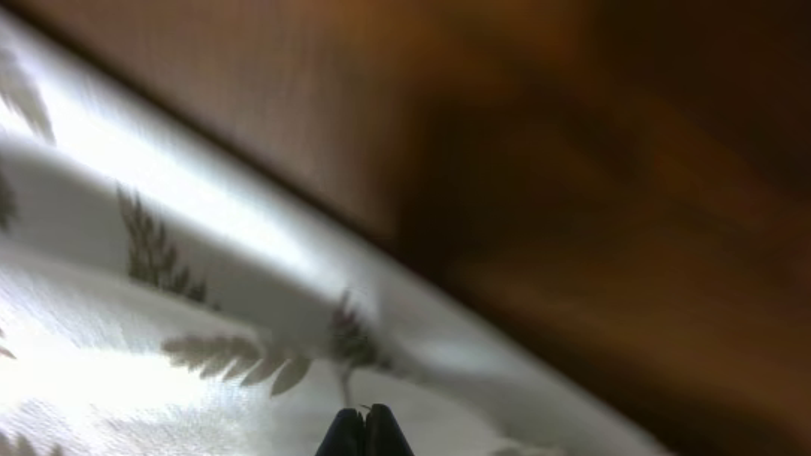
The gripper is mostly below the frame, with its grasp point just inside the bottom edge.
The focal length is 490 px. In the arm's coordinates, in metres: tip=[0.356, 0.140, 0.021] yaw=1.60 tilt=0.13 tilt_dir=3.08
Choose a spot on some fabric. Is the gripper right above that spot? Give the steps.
Fabric: pixel (147, 320)
Going straight down, the gripper lands at: (361, 379)
Offset right in the picture ≈ -0.052 m
Offset up in the picture ≈ 0.016 m
Picture right, in the arm's axes = (cos(yaw), sin(yaw)) = (cos(1.60), sin(1.60)) = (-0.029, 1.000)
Picture up, in the arm's axes = (-sin(yaw), cos(yaw)) = (-1.000, -0.029)
Move = offset right × picture right + offset up × picture up = -0.052 × (-0.029, 1.000) + 0.016 × (-1.000, -0.029) = (-0.014, -0.052) m
Goal = tip + move = (0.356, 0.140) + (-0.014, -0.052) = (0.342, 0.088) m
Distance to move = √((-0.014)² + (-0.052)²) = 0.054 m
Lined up (within 0.02 m)? 0.054 ≥ 0.02, so no
